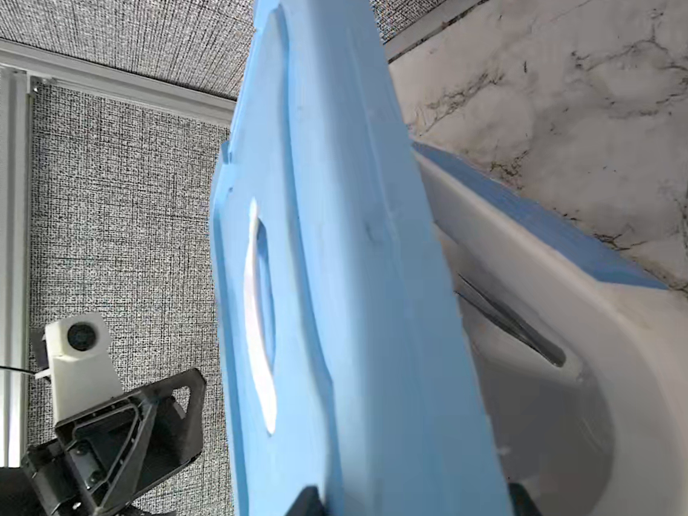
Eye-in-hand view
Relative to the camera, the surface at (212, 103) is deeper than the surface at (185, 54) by 15.7 cm.
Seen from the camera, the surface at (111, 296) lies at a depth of 79.1 cm.
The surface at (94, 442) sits 31.0 cm from the camera.
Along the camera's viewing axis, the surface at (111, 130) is 78.5 cm out.
